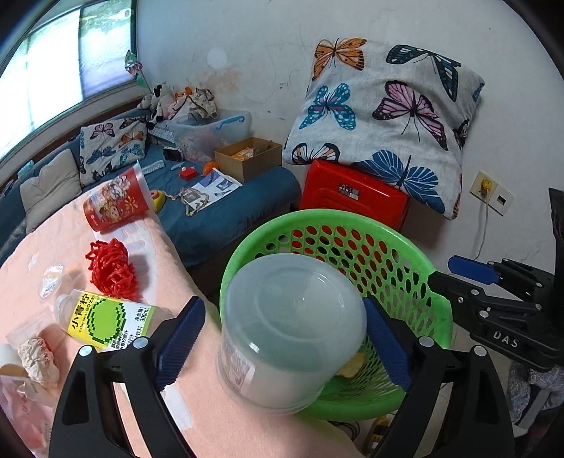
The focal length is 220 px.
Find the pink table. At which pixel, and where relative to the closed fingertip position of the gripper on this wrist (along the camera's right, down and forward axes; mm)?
(219, 405), offset (-49, 97, -1)

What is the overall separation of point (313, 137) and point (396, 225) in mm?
343

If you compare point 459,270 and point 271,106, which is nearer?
point 459,270

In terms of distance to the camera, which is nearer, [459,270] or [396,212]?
[459,270]

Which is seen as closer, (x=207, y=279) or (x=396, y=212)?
(x=396, y=212)

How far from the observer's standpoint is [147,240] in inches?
10.17

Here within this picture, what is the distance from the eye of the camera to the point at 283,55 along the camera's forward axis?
68.1 centimetres

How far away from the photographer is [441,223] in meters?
0.644

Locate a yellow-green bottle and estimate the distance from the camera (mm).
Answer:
[106,319], 128 mm

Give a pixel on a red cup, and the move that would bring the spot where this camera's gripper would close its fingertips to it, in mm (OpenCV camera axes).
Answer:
(116, 201), offset (-239, -91, 115)

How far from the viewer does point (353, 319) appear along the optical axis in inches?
3.71

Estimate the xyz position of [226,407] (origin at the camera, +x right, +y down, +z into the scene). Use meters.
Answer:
(-0.044, 0.132, 0.129)

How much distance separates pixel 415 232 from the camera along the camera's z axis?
746mm

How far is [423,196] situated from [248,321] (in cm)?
50.6

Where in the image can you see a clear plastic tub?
(289, 331)

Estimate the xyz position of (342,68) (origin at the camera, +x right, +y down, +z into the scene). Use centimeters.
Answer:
(17.6, -49.5, 46.1)

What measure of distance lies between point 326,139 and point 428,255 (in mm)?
628

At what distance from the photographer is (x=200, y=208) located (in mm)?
797

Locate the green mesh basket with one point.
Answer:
[405, 247]

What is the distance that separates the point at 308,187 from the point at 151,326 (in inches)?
21.00

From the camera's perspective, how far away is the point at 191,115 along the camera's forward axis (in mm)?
1098

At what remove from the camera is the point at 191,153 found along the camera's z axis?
1031 mm
